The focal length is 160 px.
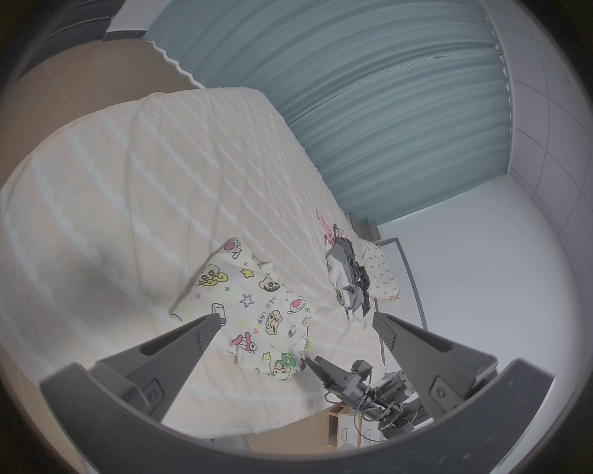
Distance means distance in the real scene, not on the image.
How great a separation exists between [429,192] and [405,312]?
4.792 feet

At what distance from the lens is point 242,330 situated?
0.225m

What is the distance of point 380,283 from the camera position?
138.3 centimetres

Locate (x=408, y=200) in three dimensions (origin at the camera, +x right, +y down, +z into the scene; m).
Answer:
(1.430, -0.462, 1.739)

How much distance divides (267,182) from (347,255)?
1.816 feet

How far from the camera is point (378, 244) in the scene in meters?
1.912

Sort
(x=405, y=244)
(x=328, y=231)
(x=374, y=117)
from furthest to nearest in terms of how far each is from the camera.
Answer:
(x=405, y=244), (x=374, y=117), (x=328, y=231)

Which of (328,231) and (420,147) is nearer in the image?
(328,231)

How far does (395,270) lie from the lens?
1578 mm

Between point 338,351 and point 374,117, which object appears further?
point 374,117

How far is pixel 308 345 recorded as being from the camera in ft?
1.174

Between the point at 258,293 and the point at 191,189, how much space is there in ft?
0.767

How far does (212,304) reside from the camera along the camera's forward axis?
8.04 inches

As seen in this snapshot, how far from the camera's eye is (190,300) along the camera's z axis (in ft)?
0.608

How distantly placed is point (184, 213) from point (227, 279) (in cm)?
14.0

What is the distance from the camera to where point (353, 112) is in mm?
1084

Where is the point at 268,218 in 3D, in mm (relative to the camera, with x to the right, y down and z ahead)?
(-78, -53, 458)

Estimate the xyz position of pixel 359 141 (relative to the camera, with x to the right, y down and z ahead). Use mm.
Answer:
(593, -885, 1282)

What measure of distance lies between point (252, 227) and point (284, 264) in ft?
0.448

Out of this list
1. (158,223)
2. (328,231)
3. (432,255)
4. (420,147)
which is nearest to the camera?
(158,223)

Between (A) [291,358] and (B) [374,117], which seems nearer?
(A) [291,358]

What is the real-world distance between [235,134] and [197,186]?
29.1 cm

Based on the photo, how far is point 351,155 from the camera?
140.5 centimetres
